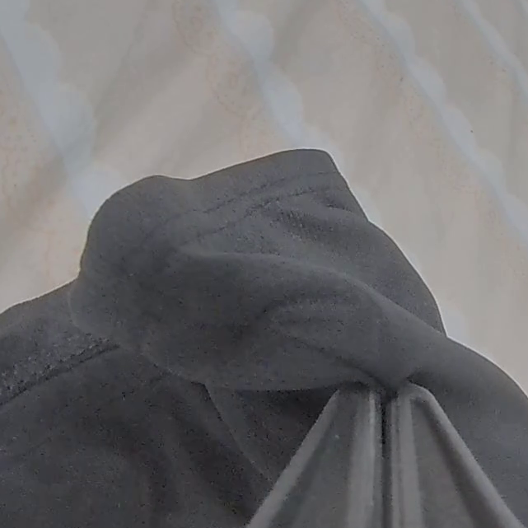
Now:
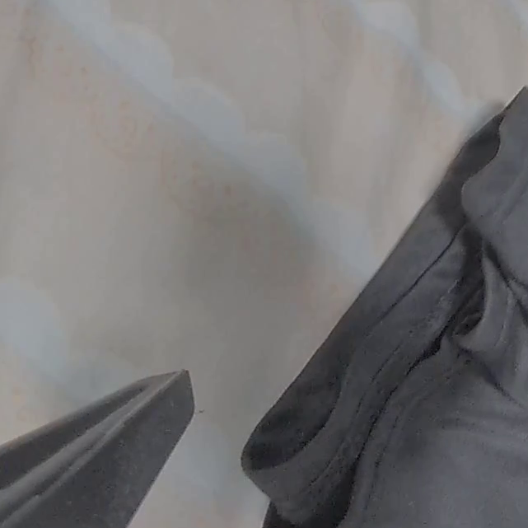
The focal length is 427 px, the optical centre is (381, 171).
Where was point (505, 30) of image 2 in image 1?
[381, 75]
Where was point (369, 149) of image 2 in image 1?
[166, 132]
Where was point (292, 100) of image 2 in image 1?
[111, 67]
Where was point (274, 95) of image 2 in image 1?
[97, 59]
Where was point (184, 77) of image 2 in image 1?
[30, 21]
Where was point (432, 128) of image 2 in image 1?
[246, 136]
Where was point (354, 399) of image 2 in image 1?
[44, 357]
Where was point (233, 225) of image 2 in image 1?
[6, 152]
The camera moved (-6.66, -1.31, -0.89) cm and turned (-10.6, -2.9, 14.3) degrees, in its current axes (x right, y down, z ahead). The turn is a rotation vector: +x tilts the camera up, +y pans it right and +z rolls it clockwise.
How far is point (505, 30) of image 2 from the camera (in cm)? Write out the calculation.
In image 1: (381, 75)
Lens distortion: too large to triangulate
Estimated depth ≈ 19.9 cm
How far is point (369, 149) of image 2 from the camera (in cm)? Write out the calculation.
In image 1: (166, 132)
Lens distortion: too large to triangulate
Estimated depth ≈ 14.6 cm
